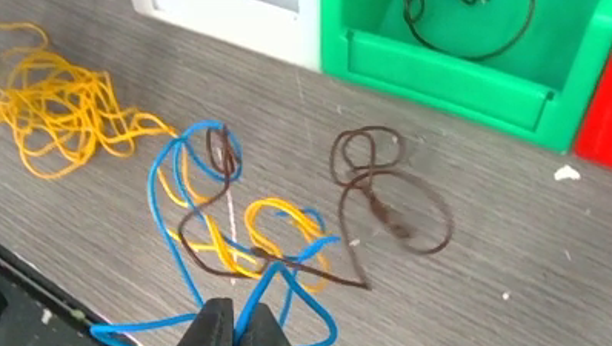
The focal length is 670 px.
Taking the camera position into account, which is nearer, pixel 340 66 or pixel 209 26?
pixel 340 66

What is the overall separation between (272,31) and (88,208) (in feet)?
0.551

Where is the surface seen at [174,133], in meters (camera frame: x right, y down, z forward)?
(-0.079, -0.023, 0.395)

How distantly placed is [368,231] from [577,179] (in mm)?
101

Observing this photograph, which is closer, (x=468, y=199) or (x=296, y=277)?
(x=468, y=199)

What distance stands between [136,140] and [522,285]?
0.235 metres

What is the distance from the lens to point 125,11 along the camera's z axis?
42.1cm

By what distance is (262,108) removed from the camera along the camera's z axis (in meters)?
0.379

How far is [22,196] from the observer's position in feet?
1.411

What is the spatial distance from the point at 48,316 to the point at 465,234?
0.860ft

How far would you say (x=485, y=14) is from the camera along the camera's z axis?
340 millimetres

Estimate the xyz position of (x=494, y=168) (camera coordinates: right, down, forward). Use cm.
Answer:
(9.0, -0.1, 33.2)

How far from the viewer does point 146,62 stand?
1.346 feet

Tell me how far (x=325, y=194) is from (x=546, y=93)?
0.403ft

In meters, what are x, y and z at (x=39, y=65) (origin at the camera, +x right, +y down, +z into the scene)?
(-0.178, -0.072, 0.437)

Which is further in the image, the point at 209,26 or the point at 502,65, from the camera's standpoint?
the point at 209,26

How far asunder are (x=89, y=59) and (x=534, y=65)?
0.871ft

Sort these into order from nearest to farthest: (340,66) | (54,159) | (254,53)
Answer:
(340,66)
(254,53)
(54,159)

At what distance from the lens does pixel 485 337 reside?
0.321 meters

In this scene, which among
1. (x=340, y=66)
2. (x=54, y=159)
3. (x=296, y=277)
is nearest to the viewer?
(x=340, y=66)

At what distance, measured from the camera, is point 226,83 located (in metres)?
0.389

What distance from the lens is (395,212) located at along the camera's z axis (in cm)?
34.5

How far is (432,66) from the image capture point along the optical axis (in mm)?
304
